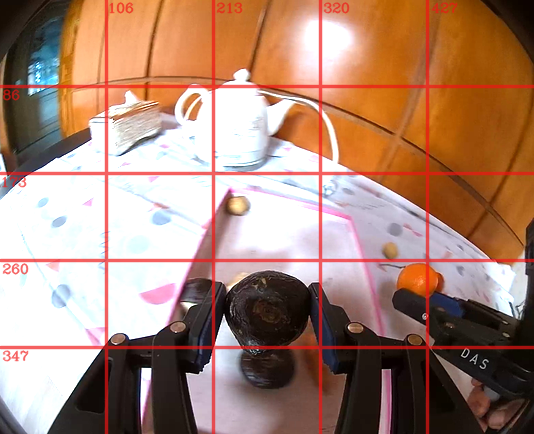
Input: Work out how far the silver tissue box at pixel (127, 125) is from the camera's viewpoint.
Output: 14.4 inches
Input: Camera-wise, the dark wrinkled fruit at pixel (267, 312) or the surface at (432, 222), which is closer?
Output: the dark wrinkled fruit at pixel (267, 312)
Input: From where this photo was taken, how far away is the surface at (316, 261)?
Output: 9.9 inches
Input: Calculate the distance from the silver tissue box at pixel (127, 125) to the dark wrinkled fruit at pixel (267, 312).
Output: 19.4 inches
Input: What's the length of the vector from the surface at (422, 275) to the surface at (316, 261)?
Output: 5.3 inches
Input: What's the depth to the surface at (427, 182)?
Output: 16.7 inches
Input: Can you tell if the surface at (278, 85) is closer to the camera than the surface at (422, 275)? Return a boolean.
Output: false
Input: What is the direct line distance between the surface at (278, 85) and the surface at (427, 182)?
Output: 17.6 inches
